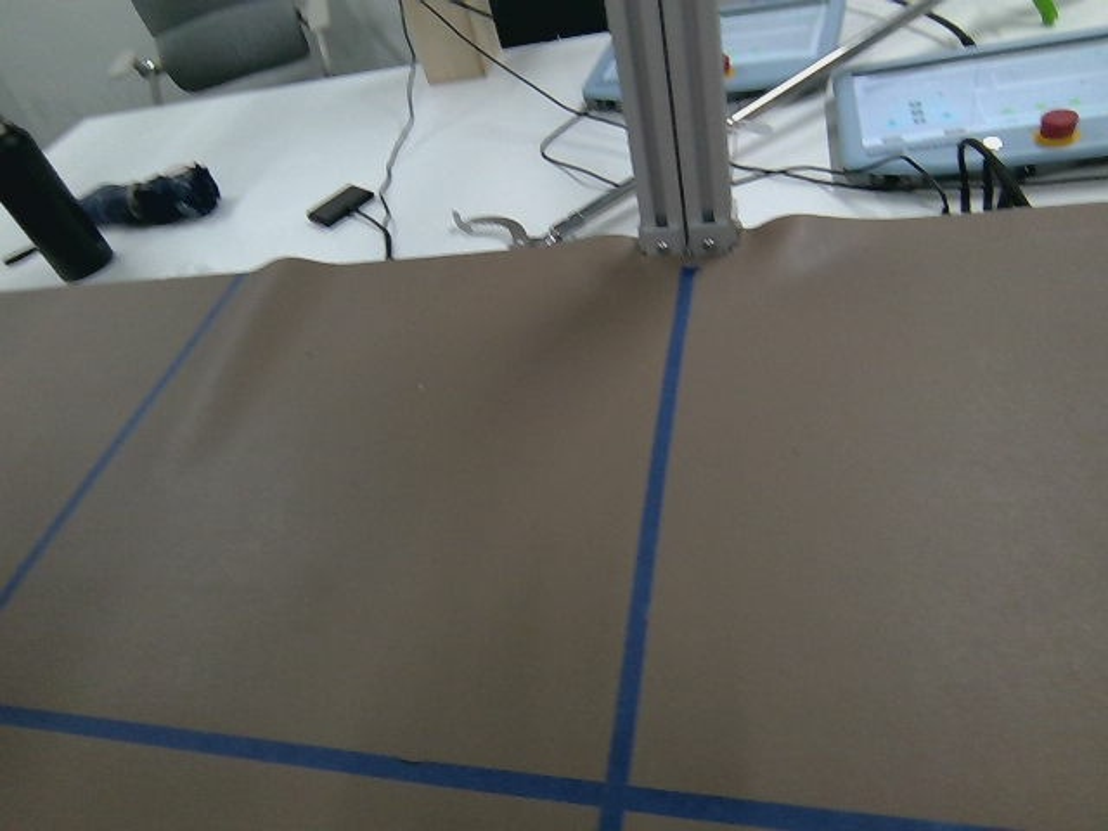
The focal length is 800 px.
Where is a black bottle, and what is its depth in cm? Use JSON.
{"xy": [37, 198], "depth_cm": 93.3}
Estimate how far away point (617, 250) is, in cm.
59.7
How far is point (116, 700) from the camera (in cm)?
42.5
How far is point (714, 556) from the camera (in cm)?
40.0
